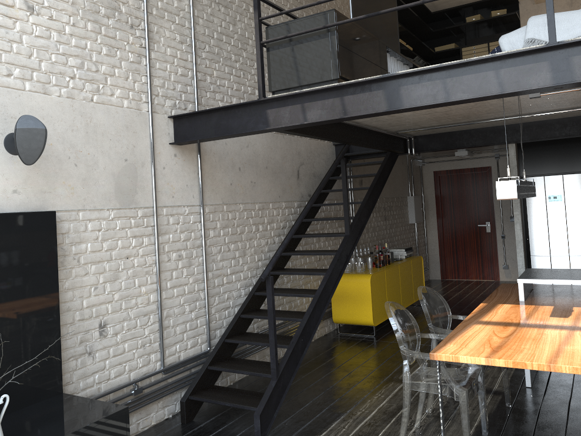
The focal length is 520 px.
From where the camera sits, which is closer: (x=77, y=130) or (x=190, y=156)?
(x=77, y=130)

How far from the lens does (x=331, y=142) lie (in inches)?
283

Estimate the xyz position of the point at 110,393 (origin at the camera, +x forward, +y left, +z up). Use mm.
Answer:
(3821, 1291, -1251)

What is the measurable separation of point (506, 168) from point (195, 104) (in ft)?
23.7

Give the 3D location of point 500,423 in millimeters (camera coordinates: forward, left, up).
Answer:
(3871, -1523, -1487)

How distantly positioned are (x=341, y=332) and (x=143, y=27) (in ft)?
14.5

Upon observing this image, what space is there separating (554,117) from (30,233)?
209 inches

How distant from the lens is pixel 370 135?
565 cm

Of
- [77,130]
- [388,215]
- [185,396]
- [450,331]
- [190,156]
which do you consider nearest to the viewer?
[77,130]

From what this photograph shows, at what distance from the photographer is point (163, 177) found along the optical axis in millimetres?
4373

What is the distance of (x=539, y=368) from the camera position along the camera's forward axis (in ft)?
9.45

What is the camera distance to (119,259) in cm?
398

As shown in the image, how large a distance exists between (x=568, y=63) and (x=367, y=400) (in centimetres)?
301

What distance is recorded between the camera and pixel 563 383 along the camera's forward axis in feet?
15.0

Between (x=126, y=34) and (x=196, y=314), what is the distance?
8.01 ft

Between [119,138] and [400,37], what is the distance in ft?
21.0

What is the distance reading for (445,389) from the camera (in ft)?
11.2

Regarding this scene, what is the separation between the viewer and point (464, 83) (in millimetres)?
3225

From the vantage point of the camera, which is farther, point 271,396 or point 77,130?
point 271,396

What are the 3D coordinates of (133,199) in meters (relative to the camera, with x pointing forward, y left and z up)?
(4.09, 1.23, 0.15)

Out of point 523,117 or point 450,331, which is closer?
point 450,331

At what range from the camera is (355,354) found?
583 centimetres

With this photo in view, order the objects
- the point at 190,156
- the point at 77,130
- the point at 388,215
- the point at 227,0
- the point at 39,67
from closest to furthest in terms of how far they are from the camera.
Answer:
the point at 39,67, the point at 77,130, the point at 190,156, the point at 227,0, the point at 388,215
